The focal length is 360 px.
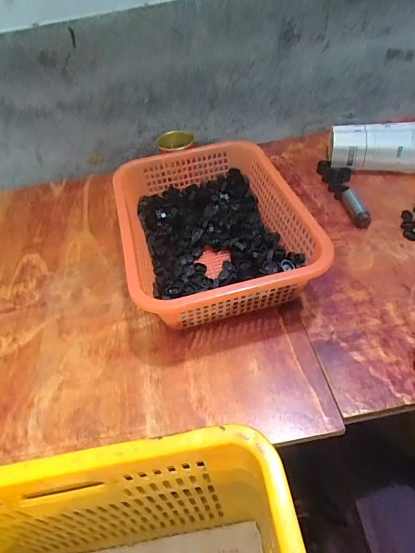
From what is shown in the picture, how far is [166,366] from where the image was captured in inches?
17.65

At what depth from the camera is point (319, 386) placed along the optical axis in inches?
16.54

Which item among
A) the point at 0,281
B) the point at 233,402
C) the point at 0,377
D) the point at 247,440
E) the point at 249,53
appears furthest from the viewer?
the point at 249,53

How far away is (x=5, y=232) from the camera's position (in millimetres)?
654

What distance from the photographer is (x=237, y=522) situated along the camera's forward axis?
51.9 centimetres

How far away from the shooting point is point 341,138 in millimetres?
650

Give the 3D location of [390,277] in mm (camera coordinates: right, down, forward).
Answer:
(260, 1, 516)

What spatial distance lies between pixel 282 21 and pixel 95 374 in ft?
1.804

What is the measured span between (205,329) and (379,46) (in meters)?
0.645

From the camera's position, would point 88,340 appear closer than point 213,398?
No

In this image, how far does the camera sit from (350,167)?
0.676 metres

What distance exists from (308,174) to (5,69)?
555 millimetres

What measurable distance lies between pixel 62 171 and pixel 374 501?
792 millimetres

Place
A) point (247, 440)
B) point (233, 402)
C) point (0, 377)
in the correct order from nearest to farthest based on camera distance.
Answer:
1. point (247, 440)
2. point (233, 402)
3. point (0, 377)

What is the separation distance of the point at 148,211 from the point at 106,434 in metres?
0.352

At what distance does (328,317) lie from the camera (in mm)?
481

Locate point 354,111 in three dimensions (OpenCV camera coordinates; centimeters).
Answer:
(32.9, -37.0, 81.2)

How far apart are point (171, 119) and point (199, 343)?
1.649 ft

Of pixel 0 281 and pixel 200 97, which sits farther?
pixel 200 97

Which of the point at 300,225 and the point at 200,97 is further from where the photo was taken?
the point at 200,97

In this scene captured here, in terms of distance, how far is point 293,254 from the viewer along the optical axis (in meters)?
0.503

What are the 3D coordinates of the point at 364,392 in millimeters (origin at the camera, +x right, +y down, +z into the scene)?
(179, 131, 411)

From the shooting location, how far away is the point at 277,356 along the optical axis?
0.447 m
